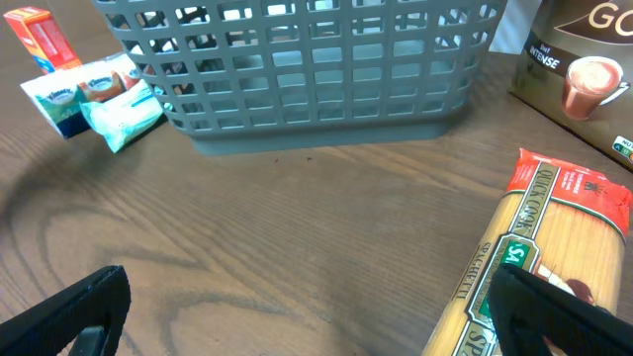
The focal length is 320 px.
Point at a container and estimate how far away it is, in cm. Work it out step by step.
Position in the image: (316, 69)
Opposite edges: (140, 77), (472, 77)
Span in pixels = 472 - 140 = 332 px
Physical span: about 32.5 cm
Distance from the camera = focal length * physical span / span in pixels = 320 * 32.5 / 332 = 31.3 cm
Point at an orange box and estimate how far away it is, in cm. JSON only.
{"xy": [42, 38], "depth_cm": 42.8}
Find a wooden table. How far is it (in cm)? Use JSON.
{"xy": [277, 237], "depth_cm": 29.6}
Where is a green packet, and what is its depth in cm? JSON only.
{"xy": [124, 111], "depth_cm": 41.6}
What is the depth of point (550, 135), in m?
0.359
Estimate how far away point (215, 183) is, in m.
0.360
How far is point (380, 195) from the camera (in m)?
0.320
